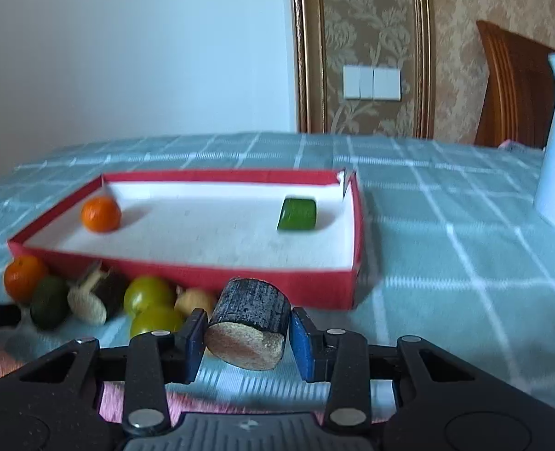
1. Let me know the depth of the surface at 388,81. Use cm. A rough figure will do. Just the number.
87
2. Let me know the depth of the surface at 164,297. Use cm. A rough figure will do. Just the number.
21
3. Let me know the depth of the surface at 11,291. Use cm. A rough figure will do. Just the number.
21
